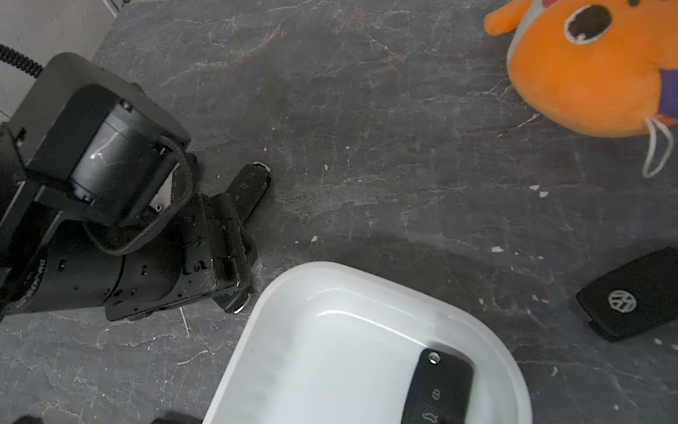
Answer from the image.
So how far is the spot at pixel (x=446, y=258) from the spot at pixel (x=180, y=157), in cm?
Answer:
22.5cm
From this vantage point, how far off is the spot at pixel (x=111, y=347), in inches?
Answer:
14.3in
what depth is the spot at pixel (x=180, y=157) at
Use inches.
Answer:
6.7in
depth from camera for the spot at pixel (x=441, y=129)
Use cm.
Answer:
37.8cm
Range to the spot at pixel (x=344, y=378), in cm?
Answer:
30.5cm
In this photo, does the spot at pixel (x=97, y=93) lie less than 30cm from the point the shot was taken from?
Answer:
yes
